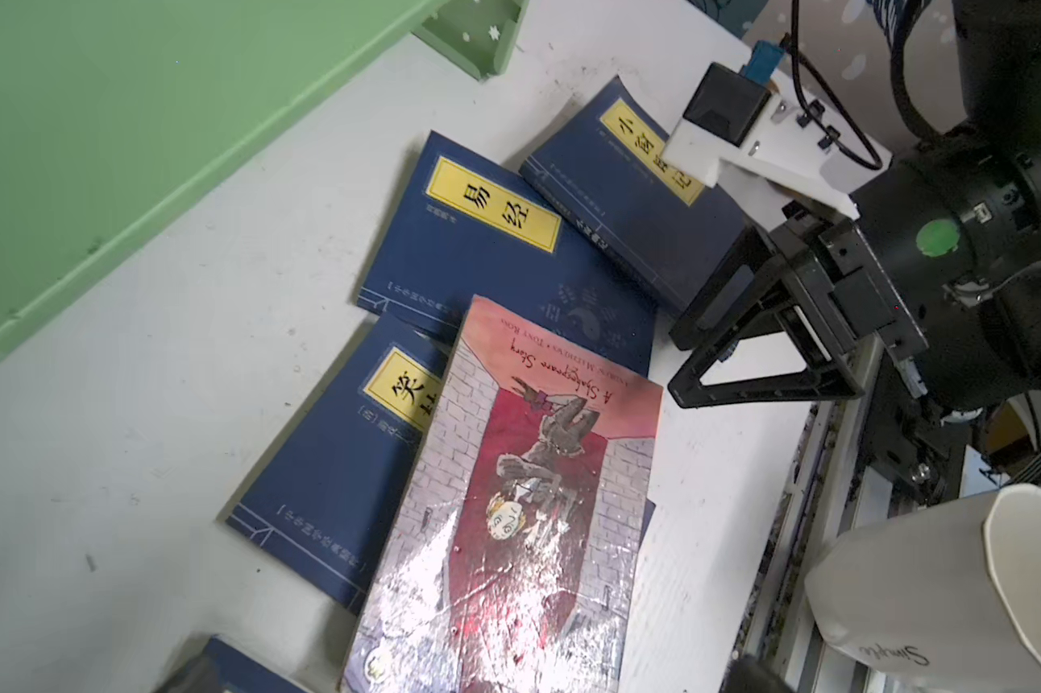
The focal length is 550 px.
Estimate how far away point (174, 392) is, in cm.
27.9
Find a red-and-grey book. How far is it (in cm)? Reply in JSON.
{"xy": [486, 653], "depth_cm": 25.2}
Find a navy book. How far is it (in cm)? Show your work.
Position in the image: (475, 233)
Endpoints: (393, 217), (653, 332)
Span in the image = √((653 − 393)² + (332 − 217)²) = 284 px
Physical span ≈ 18.4 cm
Depth = focal length × physical span / span in the image = 550 × 18.4 / 284 = 35.6 cm
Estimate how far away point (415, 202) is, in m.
0.350
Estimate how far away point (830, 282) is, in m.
0.229
